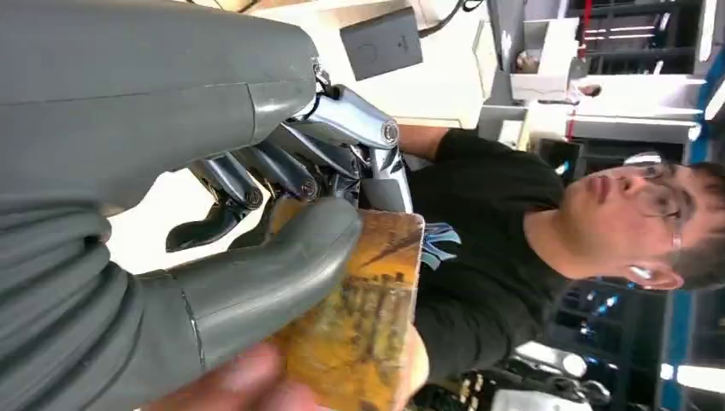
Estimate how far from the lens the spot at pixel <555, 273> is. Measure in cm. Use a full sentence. Looking through the camera, the spot at pixel <555, 273> is about 56.3 centimeters away.
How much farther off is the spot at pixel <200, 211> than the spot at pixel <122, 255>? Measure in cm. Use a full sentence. From the viewpoint, the spot at pixel <200, 211> is farther than the spot at pixel <122, 255> by approximately 8.2 centimeters.
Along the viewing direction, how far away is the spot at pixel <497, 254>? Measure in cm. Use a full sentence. The camera is separated from the spot at pixel <497, 254> by 58.4 centimeters.
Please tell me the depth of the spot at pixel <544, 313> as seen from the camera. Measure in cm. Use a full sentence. The spot at pixel <544, 313> is at a depth of 55.7 centimeters.
